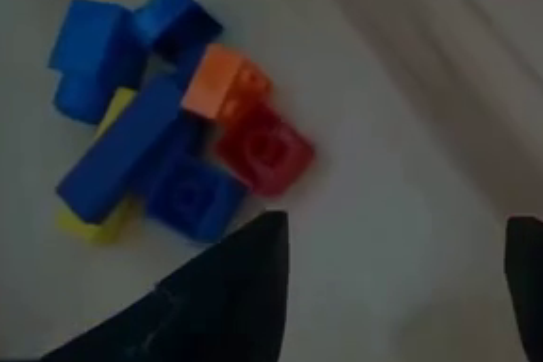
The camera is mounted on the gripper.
Next, the distance between the blue square block seen at x=197, y=198 and the yellow block seen at x=97, y=232.
=> About 0.060 m.
The blue square block seen at x=197, y=198 — depth?
=> About 0.267 m.
How wide do my fingers need to spread to hold the blue square block seen at x=197, y=198?
=> About 0.036 m.
